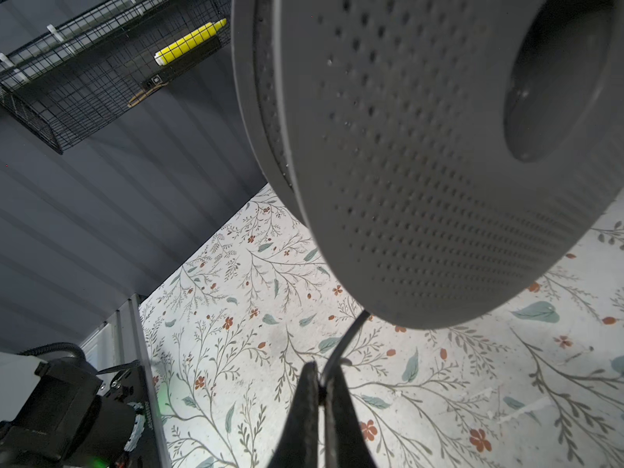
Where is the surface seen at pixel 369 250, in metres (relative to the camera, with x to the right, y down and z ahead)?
(0.017, 0.005, 0.079)

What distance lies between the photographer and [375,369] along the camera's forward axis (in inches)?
10.41

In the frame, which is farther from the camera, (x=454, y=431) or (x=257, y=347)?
(x=257, y=347)

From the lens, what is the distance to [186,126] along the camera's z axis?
561 mm

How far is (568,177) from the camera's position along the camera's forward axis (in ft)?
0.34

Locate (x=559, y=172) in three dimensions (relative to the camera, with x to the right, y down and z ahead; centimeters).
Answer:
(9.8, -2.3, 9.9)

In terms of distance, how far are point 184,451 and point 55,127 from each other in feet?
1.66

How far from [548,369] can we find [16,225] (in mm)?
743

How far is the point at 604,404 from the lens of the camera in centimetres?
17.8

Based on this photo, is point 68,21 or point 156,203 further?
point 156,203

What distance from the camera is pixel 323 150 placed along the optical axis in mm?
60

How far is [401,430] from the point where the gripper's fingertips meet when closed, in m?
0.18

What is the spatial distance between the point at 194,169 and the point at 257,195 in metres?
0.15

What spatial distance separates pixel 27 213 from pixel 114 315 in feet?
0.77

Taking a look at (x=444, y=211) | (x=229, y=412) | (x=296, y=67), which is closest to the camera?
(x=296, y=67)

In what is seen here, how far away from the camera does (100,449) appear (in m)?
0.31

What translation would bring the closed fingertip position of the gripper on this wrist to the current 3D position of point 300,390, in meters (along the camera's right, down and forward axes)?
(-0.006, -0.005, -0.017)

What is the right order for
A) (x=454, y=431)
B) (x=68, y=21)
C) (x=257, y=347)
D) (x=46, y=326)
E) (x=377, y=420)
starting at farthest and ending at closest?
(x=46, y=326) → (x=68, y=21) → (x=257, y=347) → (x=377, y=420) → (x=454, y=431)

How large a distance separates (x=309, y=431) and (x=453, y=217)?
7.2 cm

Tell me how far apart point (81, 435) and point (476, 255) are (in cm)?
42.2

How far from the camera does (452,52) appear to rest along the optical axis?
2.40 inches

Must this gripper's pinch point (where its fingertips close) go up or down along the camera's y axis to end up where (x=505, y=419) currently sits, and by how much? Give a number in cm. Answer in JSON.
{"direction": "down", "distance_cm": 8.5}

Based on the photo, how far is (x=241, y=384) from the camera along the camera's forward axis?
0.33 meters

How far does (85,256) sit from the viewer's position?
0.53 metres

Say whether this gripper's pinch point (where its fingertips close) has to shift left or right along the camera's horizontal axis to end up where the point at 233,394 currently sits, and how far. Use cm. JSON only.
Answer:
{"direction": "left", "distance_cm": 9.6}

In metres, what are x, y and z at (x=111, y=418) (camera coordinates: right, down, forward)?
(-0.235, 0.204, 0.324)
